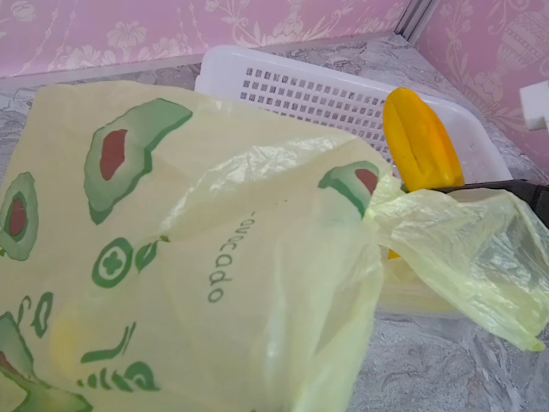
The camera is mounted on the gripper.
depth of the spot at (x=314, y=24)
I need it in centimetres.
72 centimetres from the camera.
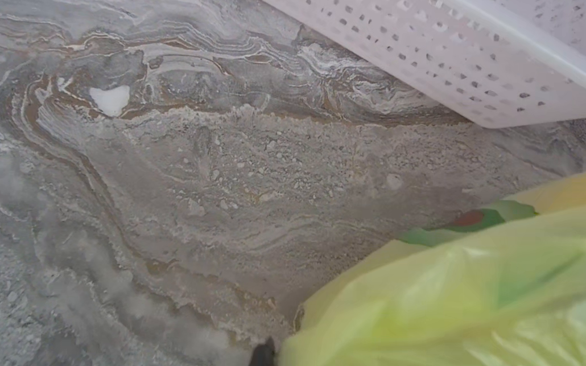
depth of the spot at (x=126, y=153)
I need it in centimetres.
21 centimetres from the camera.
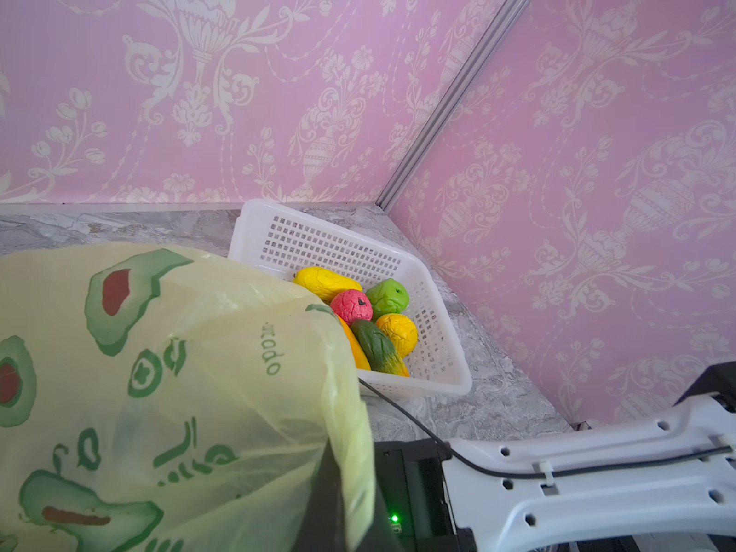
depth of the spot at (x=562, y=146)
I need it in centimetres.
70 centimetres from the camera.
